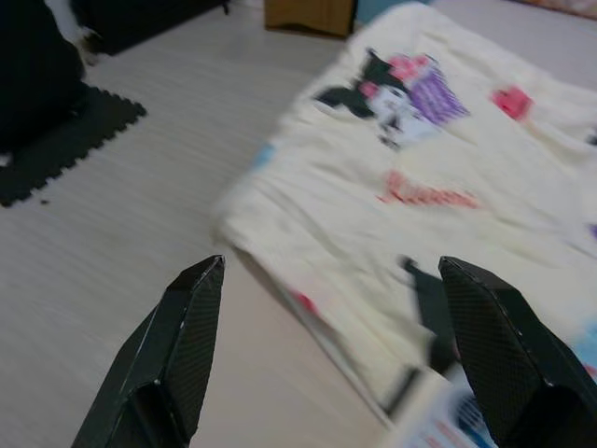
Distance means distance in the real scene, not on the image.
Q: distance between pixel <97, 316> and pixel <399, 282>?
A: 70.2 centimetres
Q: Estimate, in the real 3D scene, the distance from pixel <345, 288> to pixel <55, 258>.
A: 81.1 centimetres
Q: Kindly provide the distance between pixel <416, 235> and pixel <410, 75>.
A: 32.9 centimetres
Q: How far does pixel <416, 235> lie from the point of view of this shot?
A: 45.6 centimetres
